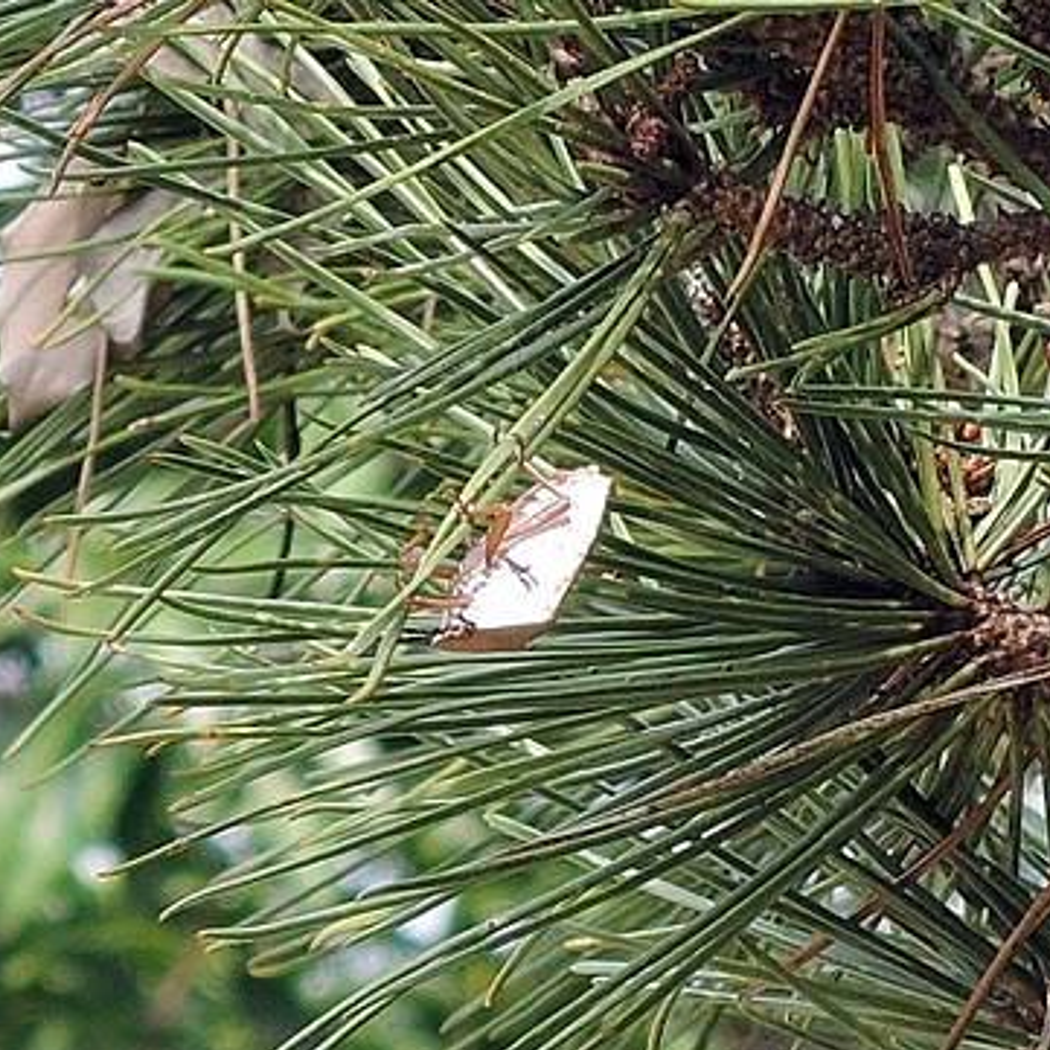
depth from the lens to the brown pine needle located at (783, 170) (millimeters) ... 525
